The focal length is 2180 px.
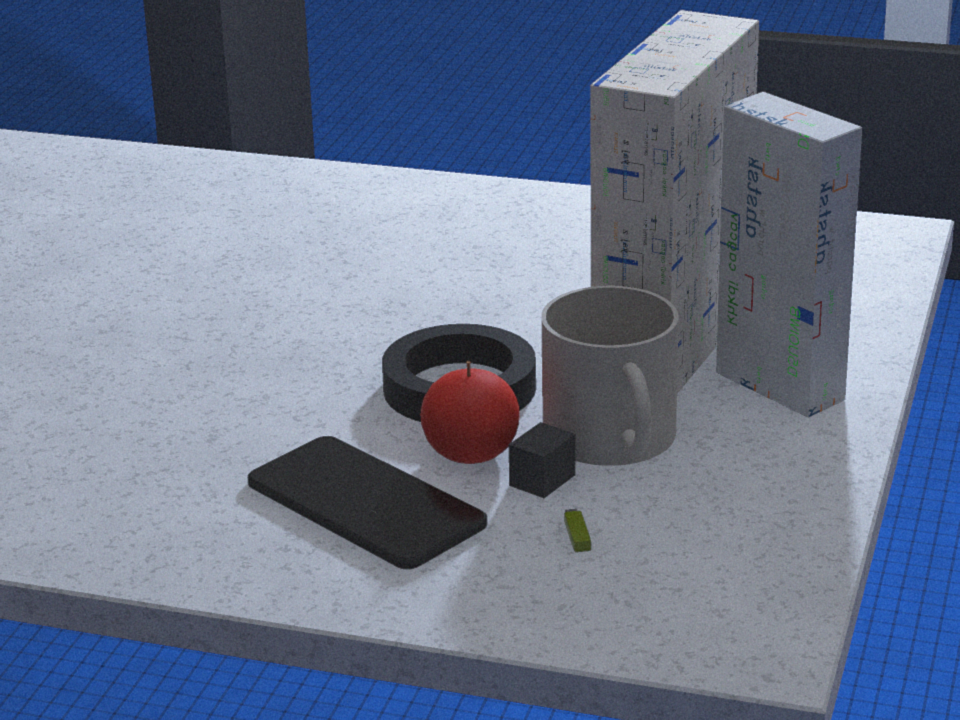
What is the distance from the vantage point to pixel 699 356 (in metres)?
1.548

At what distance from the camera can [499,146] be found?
4.184 meters

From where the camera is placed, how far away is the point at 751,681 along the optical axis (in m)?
1.223

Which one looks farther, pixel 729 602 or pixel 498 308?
pixel 498 308

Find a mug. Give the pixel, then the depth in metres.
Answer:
(611, 380), 1.406 metres

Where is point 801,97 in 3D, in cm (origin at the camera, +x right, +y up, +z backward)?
(52.4, 42.8, -354.8)

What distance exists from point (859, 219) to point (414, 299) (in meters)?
0.381

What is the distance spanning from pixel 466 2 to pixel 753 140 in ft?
11.729

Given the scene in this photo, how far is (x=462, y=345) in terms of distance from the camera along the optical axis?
156.2 centimetres

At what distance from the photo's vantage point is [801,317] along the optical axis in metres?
1.458

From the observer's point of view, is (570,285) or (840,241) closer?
(840,241)

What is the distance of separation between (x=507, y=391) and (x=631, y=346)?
3.51 inches

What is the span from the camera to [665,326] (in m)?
1.458

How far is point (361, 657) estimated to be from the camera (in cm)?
127.6

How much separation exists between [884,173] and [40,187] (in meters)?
1.995

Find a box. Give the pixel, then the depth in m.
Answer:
(668, 167), 1.426 m

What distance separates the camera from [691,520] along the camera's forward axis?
1.374m

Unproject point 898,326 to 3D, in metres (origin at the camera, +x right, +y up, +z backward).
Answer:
(0.308, 0.025, -1.603)

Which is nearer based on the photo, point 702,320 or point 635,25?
point 702,320
